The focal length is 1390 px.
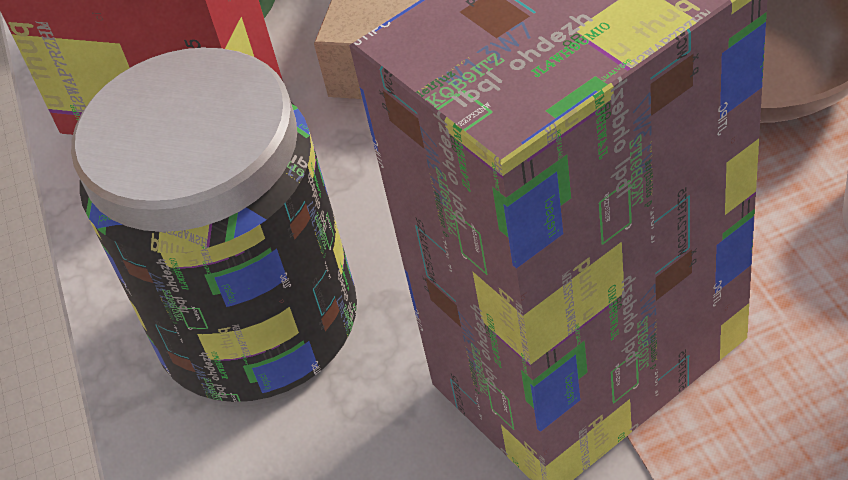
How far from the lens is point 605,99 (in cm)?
36.5

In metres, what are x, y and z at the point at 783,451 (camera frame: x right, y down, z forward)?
(0.124, 0.073, 0.480)

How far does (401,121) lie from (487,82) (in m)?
0.03

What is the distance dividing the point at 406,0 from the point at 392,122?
225 millimetres

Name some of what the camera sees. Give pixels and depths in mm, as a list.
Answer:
- jar (217, 222): 453 mm

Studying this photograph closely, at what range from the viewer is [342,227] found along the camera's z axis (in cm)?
57.7

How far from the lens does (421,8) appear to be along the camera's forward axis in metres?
0.39

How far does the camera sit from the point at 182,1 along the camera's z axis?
0.55 metres

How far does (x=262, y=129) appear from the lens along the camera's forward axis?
0.46m

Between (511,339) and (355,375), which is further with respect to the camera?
(355,375)

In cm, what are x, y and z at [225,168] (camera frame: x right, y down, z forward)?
(-6.4, -2.3, 44.7)

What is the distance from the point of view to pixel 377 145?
1.369 ft

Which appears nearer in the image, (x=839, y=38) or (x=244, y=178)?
(x=244, y=178)

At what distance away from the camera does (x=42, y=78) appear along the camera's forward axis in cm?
60.9

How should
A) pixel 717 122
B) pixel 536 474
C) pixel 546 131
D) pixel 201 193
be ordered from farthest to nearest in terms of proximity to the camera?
pixel 536 474 → pixel 201 193 → pixel 717 122 → pixel 546 131

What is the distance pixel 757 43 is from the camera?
0.40m

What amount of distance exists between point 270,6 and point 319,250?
0.22 metres

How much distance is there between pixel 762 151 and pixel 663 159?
0.18m
